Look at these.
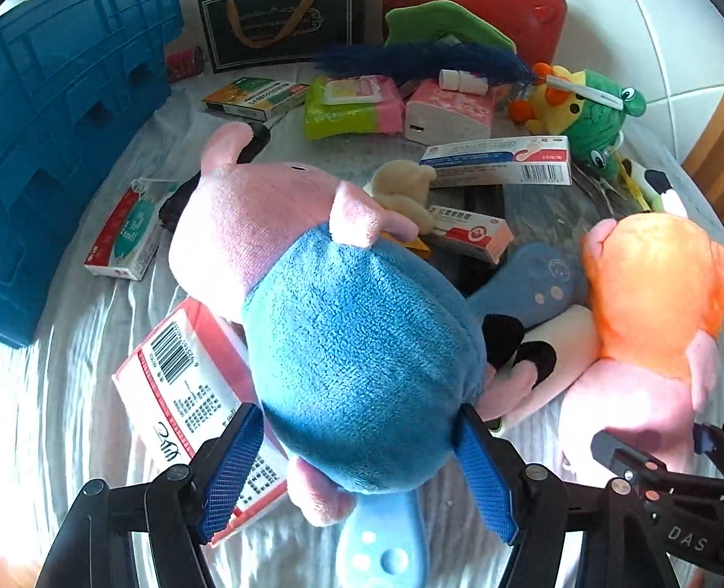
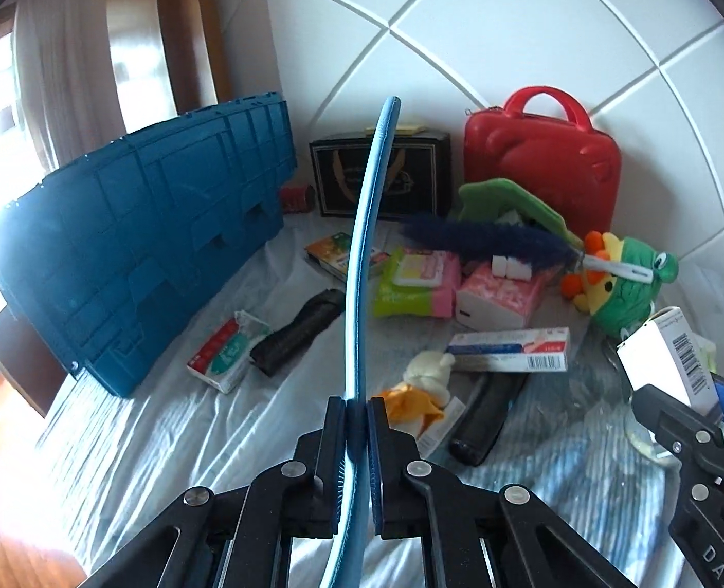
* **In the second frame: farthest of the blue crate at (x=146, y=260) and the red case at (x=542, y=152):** red case
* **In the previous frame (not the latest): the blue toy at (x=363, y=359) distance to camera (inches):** 4
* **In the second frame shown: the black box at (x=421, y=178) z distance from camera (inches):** 22
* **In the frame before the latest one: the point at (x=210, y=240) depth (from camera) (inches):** 5
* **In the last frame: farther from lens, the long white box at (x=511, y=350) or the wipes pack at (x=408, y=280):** wipes pack
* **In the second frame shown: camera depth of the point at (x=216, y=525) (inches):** 2
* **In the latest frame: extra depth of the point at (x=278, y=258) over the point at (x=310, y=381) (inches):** 9
